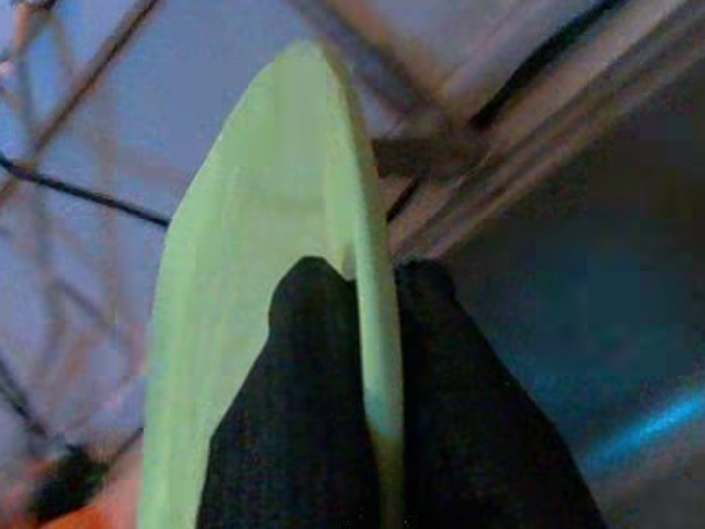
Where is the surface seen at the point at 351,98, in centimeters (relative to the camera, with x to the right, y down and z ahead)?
(0.0, -2.5, 9.9)

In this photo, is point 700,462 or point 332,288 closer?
point 332,288

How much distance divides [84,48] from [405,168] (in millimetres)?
197

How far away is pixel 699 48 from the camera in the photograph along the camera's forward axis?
0.921 ft

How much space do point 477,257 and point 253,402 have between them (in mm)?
277

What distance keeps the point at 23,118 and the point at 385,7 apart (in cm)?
22.5

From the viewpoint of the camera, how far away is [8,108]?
0.378 m

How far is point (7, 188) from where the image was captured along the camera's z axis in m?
0.400

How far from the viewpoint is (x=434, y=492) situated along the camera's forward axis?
0.062 m

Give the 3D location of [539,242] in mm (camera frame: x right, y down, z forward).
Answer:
(93, -11, 327)

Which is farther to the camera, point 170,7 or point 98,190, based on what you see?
point 98,190

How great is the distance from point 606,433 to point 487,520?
13.62 inches

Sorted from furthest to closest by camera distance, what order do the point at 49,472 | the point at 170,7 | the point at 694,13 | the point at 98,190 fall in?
the point at 49,472
the point at 98,190
the point at 170,7
the point at 694,13

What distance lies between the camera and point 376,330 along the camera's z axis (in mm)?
72

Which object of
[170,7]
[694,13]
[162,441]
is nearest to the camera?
[162,441]

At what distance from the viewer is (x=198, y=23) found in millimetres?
351

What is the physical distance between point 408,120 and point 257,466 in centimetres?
29.6

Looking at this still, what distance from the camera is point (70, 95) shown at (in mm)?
371

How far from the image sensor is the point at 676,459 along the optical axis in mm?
357

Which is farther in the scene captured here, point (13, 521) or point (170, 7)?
point (13, 521)

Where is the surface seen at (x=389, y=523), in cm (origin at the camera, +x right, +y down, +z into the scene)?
(0.3, 2.4, 6.2)

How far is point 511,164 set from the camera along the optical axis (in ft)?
1.107

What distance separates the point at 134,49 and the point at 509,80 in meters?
0.216
